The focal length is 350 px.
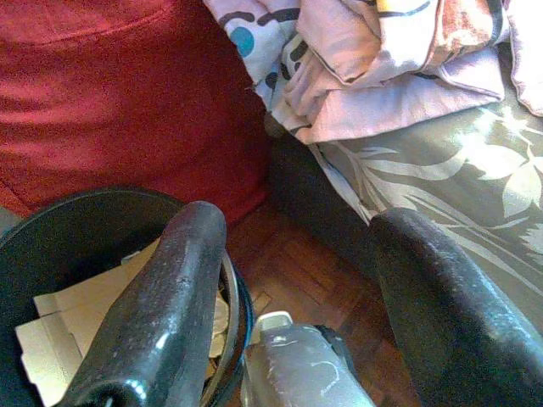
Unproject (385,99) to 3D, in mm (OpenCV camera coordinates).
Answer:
(98, -90, 295)

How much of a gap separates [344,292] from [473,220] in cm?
35.3

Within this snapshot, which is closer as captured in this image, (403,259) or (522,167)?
(403,259)

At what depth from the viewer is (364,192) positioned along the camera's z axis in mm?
421

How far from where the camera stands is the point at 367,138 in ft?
1.15

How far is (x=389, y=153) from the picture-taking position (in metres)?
0.35

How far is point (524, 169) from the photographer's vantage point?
292mm

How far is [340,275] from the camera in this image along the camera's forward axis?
2.172 ft

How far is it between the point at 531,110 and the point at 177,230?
0.33 m

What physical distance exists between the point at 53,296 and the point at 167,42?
359 millimetres

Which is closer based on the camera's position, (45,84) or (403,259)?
(403,259)

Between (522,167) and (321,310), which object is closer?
(522,167)

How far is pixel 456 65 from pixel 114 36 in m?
0.30

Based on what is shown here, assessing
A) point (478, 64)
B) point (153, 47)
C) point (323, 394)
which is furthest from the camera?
point (153, 47)

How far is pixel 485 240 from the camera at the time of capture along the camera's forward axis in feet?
1.13

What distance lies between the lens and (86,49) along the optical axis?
11.84 inches

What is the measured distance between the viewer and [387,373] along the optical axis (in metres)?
0.59

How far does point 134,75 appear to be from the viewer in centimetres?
35.5

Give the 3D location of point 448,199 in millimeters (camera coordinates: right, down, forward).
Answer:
(177, -3, 342)

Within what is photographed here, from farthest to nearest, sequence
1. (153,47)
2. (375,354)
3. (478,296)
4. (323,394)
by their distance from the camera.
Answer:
(375,354), (153,47), (323,394), (478,296)

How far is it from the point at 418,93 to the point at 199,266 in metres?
0.28

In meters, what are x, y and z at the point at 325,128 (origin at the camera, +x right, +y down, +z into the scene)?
(0.049, -0.069, 0.316)

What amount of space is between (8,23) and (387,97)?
29.7 centimetres
